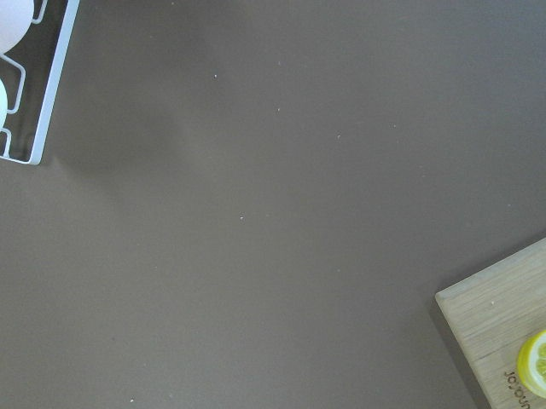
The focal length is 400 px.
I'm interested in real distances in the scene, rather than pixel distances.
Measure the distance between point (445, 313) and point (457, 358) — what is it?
0.05 m

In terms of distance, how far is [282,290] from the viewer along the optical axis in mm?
365

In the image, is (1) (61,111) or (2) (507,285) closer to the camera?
(2) (507,285)

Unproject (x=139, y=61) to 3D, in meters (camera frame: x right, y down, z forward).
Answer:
(-0.123, -0.133, 0.363)

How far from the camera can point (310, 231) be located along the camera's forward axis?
1.190ft

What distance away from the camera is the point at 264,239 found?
36.4cm

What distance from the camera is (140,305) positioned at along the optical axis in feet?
1.21

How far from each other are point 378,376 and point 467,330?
3.50 inches

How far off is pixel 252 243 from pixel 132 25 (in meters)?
0.23

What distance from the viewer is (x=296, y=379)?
367mm

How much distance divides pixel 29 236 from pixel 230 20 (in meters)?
0.27

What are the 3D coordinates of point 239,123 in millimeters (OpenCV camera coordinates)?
(-31, -76, 362)

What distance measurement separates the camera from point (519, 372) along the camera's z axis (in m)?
0.34

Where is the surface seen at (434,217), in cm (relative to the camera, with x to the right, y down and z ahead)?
(14.6, 1.0, 35.9)

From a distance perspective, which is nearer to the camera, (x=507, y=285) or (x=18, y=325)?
(x=507, y=285)

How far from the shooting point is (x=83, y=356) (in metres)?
0.37

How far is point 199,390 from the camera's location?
370 mm

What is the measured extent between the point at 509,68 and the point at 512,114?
0.04 meters

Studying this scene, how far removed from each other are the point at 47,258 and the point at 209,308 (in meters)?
0.16

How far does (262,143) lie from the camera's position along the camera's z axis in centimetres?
36.2
